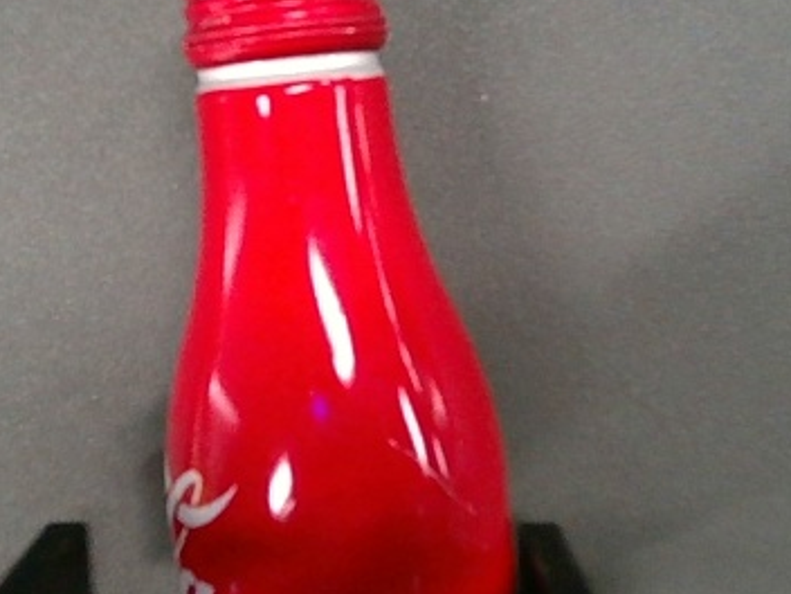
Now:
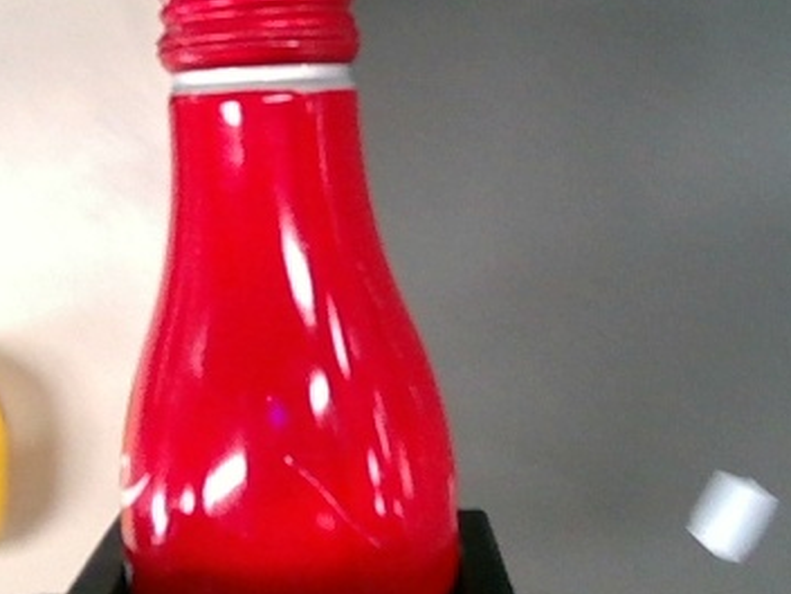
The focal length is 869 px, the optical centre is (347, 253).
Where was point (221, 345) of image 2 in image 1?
moved
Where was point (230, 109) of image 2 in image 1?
moved
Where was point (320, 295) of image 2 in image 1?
moved
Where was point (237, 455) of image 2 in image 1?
moved
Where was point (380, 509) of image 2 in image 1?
moved
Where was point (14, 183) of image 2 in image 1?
out of view
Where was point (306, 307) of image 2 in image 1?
moved
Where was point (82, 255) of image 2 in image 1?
out of view
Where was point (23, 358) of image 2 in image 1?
out of view
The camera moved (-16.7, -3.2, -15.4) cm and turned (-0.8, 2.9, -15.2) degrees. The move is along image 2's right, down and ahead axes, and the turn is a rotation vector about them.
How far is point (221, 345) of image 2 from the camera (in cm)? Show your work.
Same point in image 1: it moved, so can't triangulate
Depth by eye ≈ 11.3 cm
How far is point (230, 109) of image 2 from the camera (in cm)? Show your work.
Same point in image 1: it moved, so can't triangulate
Depth by eye ≈ 11.1 cm
